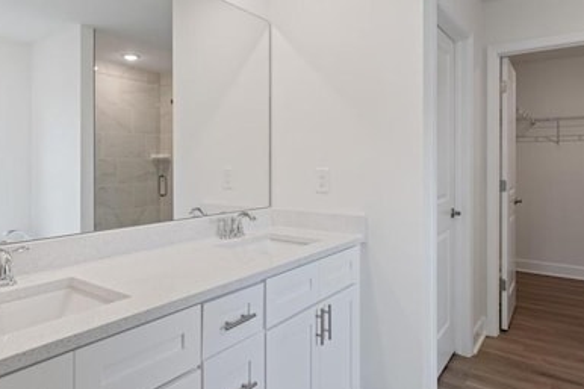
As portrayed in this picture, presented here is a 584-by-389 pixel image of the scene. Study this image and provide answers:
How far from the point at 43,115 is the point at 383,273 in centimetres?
160

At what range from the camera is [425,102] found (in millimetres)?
1975

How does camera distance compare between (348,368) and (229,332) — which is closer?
(229,332)

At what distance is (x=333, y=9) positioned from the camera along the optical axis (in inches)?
85.2

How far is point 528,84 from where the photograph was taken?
16.3 feet

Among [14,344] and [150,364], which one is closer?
[14,344]

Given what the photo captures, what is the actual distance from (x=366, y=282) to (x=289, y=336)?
0.68 metres

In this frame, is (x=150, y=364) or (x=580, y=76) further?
(x=580, y=76)

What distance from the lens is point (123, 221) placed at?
1.67 metres

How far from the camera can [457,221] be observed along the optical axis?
9.57 feet

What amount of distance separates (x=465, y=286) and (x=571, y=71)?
10.4 feet

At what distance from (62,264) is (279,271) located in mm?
751

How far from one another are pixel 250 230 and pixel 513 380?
5.67ft

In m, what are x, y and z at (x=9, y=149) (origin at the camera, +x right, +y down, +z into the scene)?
(-0.94, -0.15, 1.33)

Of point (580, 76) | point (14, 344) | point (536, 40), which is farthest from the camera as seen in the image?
point (580, 76)

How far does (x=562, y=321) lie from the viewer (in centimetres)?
362

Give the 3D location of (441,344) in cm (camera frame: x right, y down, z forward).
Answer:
(84, 86, 264)

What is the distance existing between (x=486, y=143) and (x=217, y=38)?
2.13 metres

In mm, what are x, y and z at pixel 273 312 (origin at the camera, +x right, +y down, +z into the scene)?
(-74, 405, 1505)

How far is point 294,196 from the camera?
2.35m

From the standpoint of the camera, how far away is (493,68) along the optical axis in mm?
3233

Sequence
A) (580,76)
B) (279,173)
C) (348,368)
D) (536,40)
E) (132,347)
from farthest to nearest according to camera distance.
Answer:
(580,76) > (536,40) > (279,173) > (348,368) > (132,347)

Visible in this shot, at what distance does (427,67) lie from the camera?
199 cm
